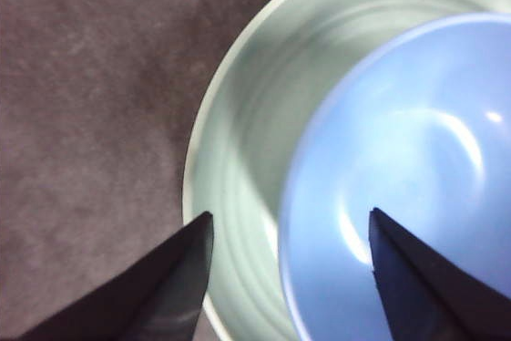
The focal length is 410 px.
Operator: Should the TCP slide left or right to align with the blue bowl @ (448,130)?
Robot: right
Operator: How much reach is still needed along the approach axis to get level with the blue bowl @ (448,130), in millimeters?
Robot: 62
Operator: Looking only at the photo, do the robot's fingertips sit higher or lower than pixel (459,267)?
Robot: higher
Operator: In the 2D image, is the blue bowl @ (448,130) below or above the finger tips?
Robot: above
